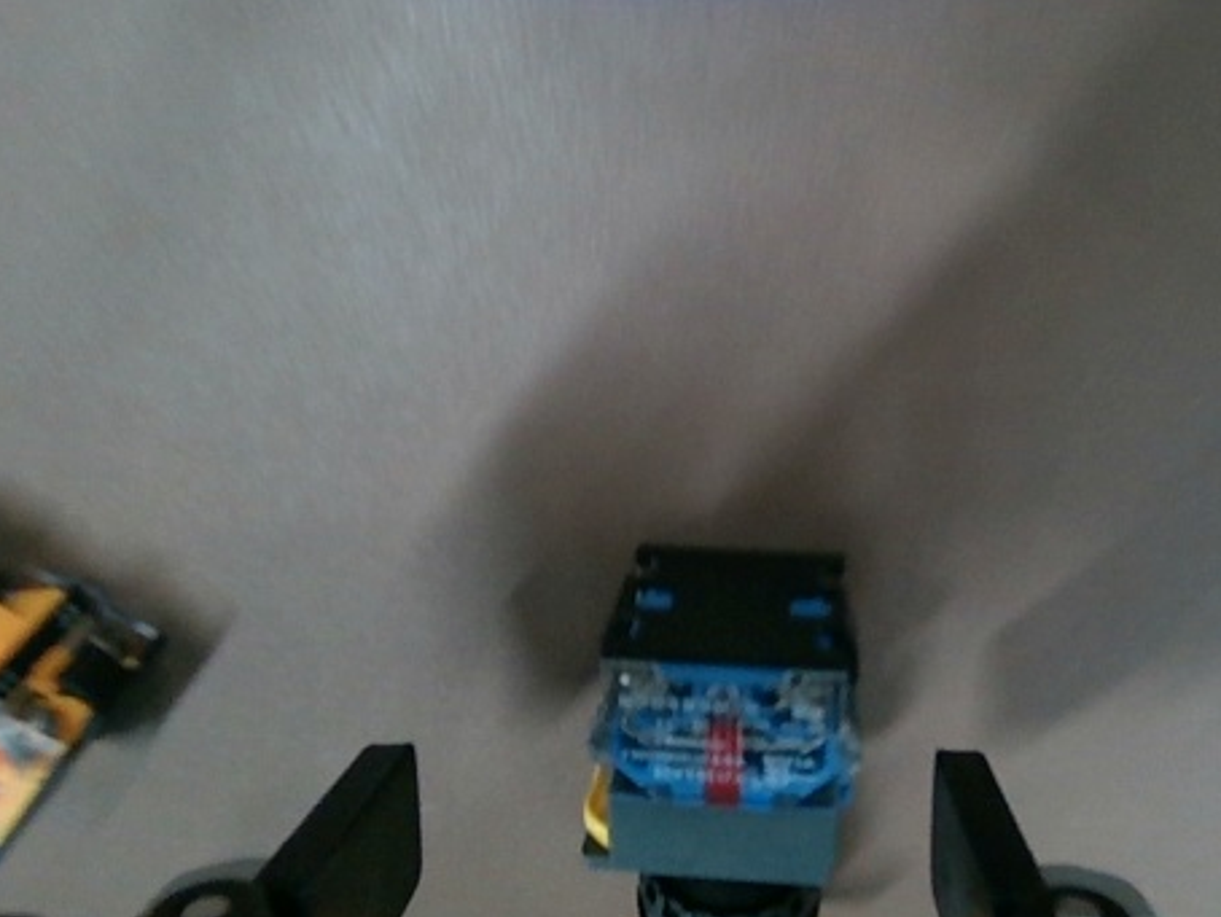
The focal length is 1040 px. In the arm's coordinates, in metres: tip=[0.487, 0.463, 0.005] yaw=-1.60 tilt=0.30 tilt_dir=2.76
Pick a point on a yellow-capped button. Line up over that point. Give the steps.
Yellow-capped button: at (724, 770)
Spot straight below the gripper: (685, 789)
Error right in the picture ≈ 0.008 m
Error up in the picture ≈ 0.018 m
Picture right, in the arm's axes = (cos(yaw), sin(yaw)) = (cos(-1.60), sin(-1.60)) = (-0.029, -1.000)
Picture up, in the arm's axes = (-sin(yaw), cos(yaw)) = (1.000, -0.029)
Move = error right × picture right + error up × picture up = 0.008 × (-0.029, -1.000) + 0.018 × (1.000, -0.029) = (0.018, -0.009) m
Goal = tip + move = (0.487, 0.463) + (0.018, -0.009) = (0.505, 0.454) m
Length of the move = √(0.018² + (-0.009)²) = 0.02012 m
Already lined up (within 0.02 m)? 0.02012 ≥ 0.02, so no
